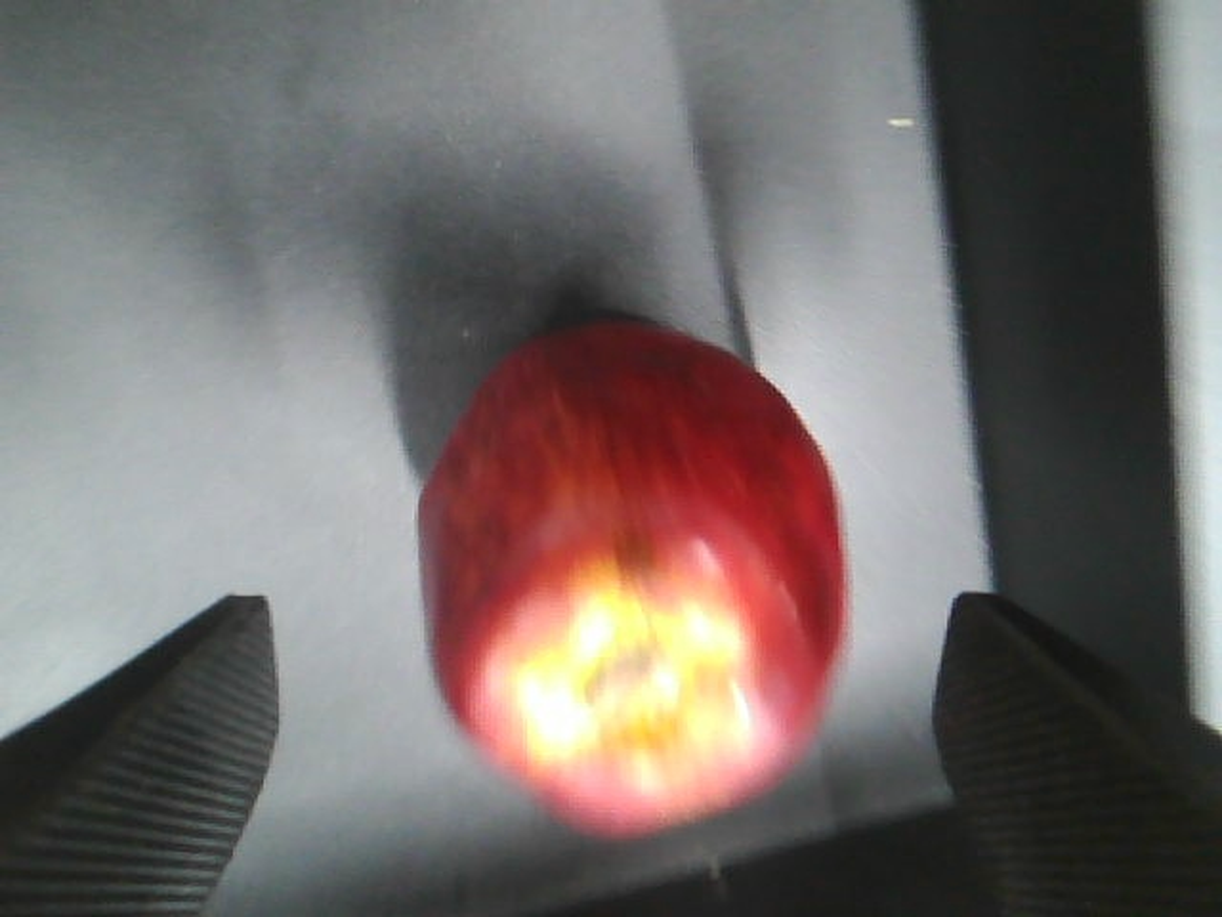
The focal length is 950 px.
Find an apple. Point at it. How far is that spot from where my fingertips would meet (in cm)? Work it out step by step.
Where the fingertips would meet: pixel (622, 668), depth ≈ 12.0 cm
Apple: pixel (634, 558), depth ≈ 13.0 cm
Ahead = object depth − fingertip depth = 13.0 − 12.0 = 1.0 cm
Right of the fingertips ≈ 0.2 cm
Down from the fingertips ≈ -1.3 cm
Total distance = √(ahead² + right² + down²) = √(1.0² + 0.2² + (-1.3)²) = 1.7 cm
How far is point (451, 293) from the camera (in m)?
0.19
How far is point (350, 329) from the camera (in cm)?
19.2
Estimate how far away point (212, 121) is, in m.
0.18
